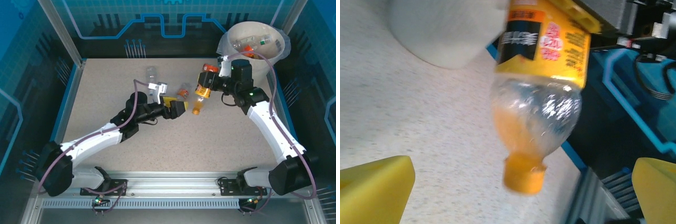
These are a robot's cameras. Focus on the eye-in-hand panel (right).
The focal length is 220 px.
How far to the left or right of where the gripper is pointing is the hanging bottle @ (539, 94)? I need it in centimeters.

1.1 centimeters right

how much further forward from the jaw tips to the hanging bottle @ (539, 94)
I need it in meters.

0.057 meters

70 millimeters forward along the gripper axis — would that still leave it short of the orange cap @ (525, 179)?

nope

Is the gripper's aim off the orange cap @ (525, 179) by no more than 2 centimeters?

nope

